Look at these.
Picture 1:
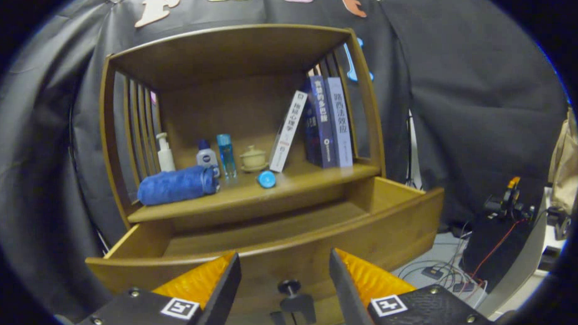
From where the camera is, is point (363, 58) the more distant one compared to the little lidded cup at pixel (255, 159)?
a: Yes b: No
b
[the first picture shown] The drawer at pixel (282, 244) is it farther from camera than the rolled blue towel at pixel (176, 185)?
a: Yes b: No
b
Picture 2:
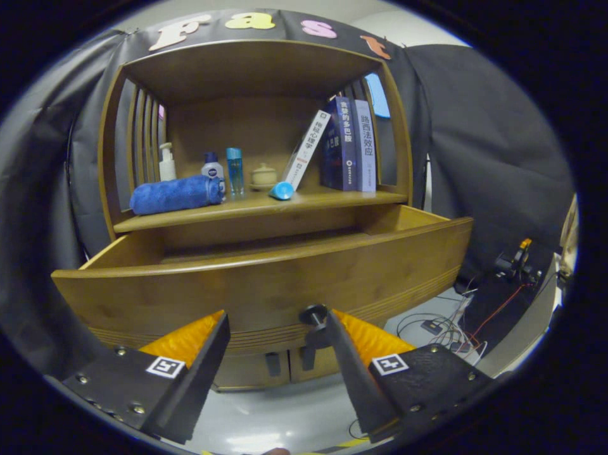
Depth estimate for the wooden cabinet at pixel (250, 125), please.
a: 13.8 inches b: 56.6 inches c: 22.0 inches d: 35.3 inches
c
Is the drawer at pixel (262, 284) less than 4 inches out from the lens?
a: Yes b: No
b
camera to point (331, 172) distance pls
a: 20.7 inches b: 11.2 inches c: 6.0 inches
a
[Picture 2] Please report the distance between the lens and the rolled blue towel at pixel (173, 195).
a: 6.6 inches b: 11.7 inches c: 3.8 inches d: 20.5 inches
b
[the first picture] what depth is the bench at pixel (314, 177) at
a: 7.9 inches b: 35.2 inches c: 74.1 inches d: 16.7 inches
d
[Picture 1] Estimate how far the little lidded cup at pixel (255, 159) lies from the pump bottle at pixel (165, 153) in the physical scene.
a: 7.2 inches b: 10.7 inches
b
